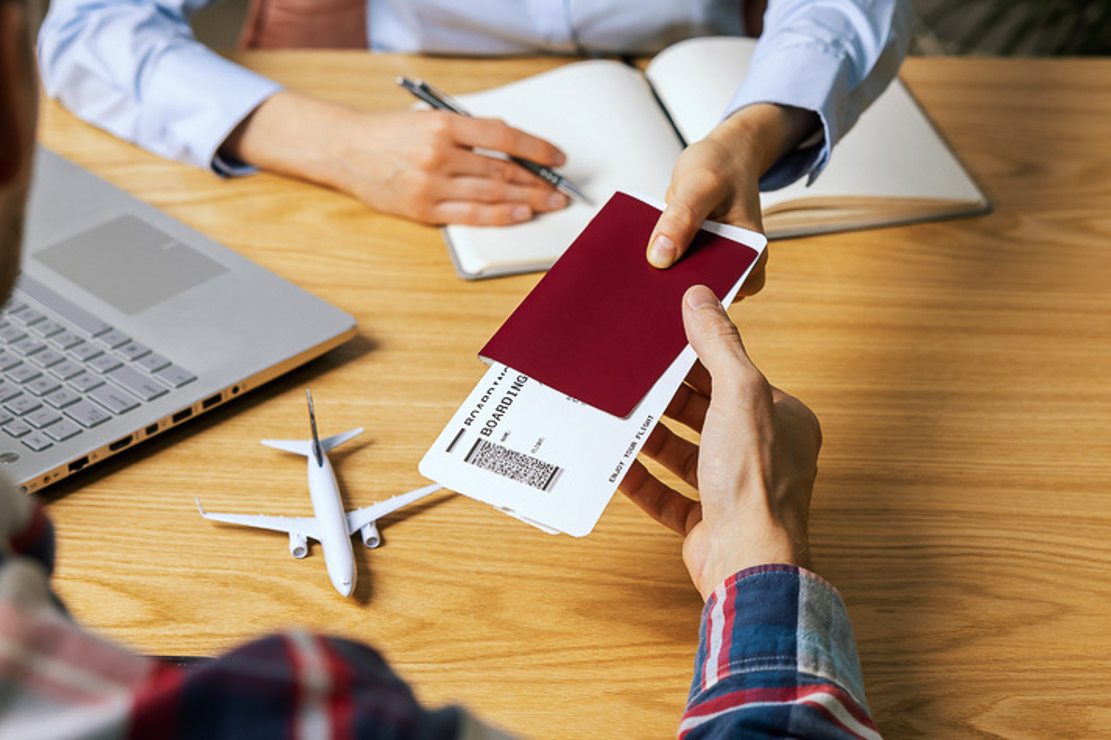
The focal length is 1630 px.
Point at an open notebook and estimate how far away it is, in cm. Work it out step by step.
Position in the image: (692, 103)
Opposite edges: (458, 98), (963, 169)
Size in the image = √((963 - 458)² + (169 - 98)²) = 510 px
Real size ≈ 36.1 cm
Distance from the camera = focal length × real size / size in the image = 1630 × 36.1 / 510 = 115.4 cm
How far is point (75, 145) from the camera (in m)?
1.173
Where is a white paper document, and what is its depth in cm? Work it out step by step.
Position in the image: (550, 440)
Opposite edges: (460, 493), (765, 243)
Size in the image = √((765 - 460)² + (493 - 243)²) = 394 px
Real size ≈ 20.8 cm
Distance from the camera = focal length × real size / size in the image = 1630 × 20.8 / 394 = 86.1 cm
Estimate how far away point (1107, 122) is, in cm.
123.0
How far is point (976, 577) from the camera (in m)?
0.873
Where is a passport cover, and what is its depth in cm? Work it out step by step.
Position in the image: (614, 307)
Opposite edges: (524, 373), (720, 236)
Size in the image = √((720 - 524)² + (373 - 236)²) = 239 px
Real size ≈ 13.5 cm
Distance from the camera = focal length × real size / size in the image = 1630 × 13.5 / 239 = 92.1 cm
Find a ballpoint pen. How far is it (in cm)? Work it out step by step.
Position in the image: (458, 109)
Opposite edges: (399, 77), (589, 201)
Size in the image = √((589 - 399)² + (201 - 77)²) = 227 px
Real size ≈ 15.8 cm
Distance from the camera = focal length × real size / size in the image = 1630 × 15.8 / 227 = 113.5 cm
